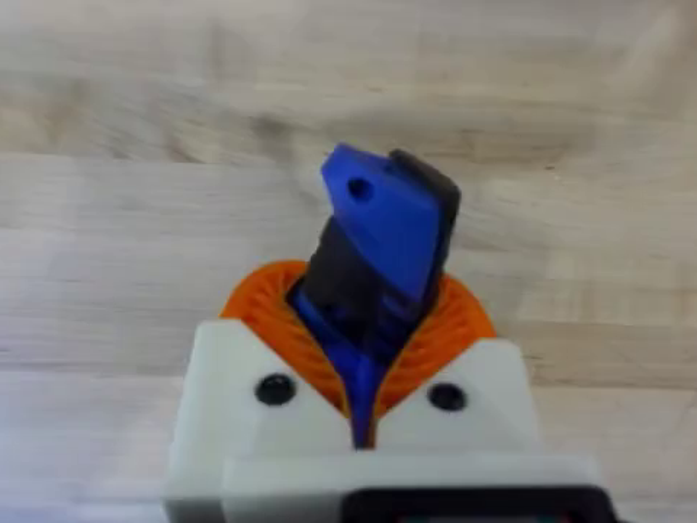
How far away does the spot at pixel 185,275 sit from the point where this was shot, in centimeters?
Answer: Around 34.0 centimeters.
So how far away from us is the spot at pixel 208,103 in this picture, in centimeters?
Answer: The spot at pixel 208,103 sits about 32.9 centimeters away.
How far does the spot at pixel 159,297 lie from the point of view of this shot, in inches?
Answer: The depth is 13.4 inches.
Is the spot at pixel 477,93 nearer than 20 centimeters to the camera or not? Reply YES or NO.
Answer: NO
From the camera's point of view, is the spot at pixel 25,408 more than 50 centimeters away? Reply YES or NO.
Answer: NO
